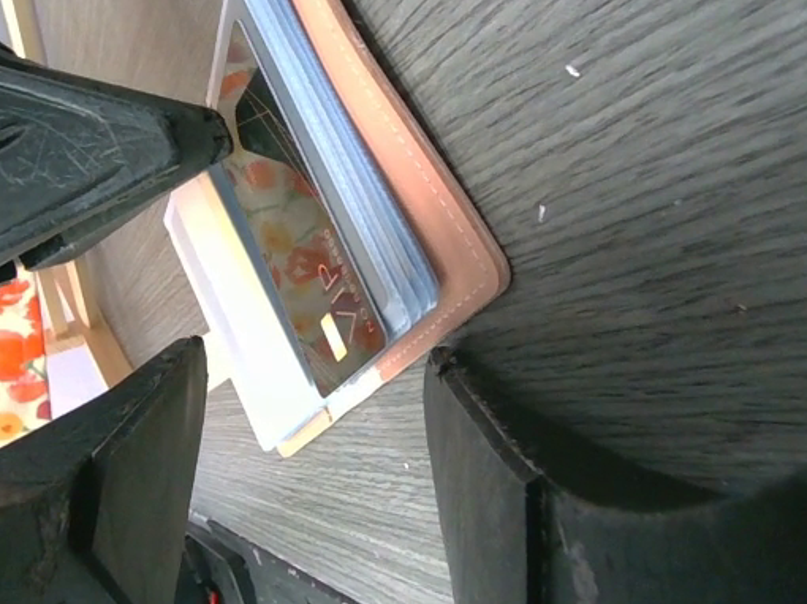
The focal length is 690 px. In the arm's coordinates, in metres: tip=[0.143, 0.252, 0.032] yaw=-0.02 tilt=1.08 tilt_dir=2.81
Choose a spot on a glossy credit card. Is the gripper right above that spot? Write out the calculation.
Glossy credit card: pixel (314, 275)
Spot straight below the gripper: (363, 344)
Gap right in the picture ≈ -0.020 m
Gap up in the picture ≈ 0.007 m
Picture right, in the arm's axes = (cos(yaw), sin(yaw)) = (cos(-0.02), sin(-0.02)) = (1.000, -0.020)
Picture up, in the arm's axes = (-sin(yaw), cos(yaw)) = (0.020, 1.000)
Move = gap right × picture right + gap up × picture up = -0.020 × (1.000, -0.020) + 0.007 × (0.020, 1.000) = (-0.020, 0.007) m
Goal = tip + move = (0.143, 0.252) + (-0.020, 0.007) = (0.123, 0.259) m
Distance to move = √((-0.020)² + 0.007²) = 0.021 m
Lined up (within 0.02 m)? 0.021 ≥ 0.02, so no
